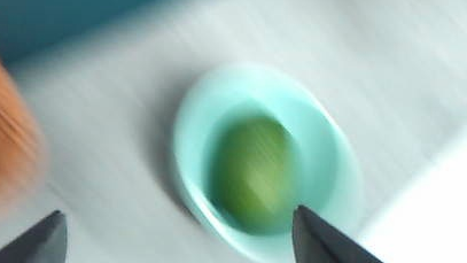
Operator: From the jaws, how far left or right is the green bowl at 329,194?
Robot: right by 9.7 centimeters
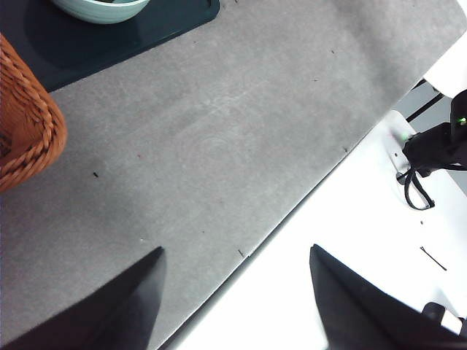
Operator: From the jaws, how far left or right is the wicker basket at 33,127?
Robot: left by 15.0 centimeters
